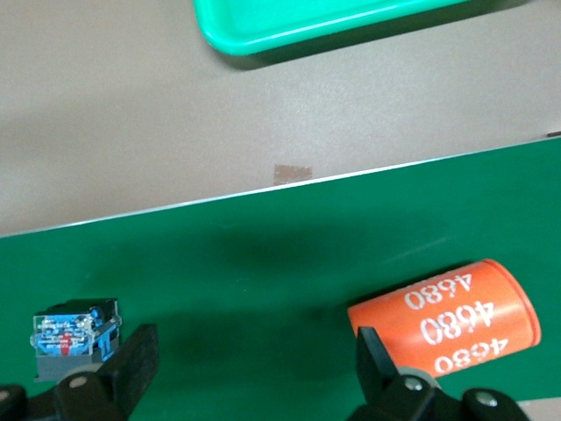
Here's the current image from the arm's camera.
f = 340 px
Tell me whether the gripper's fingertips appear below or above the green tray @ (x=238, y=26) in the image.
below
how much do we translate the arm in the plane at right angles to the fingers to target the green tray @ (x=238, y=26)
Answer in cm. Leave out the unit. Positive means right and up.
-2.1, 18.6
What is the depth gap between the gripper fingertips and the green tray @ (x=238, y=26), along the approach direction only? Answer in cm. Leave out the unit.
10.8
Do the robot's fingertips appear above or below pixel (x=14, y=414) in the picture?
above
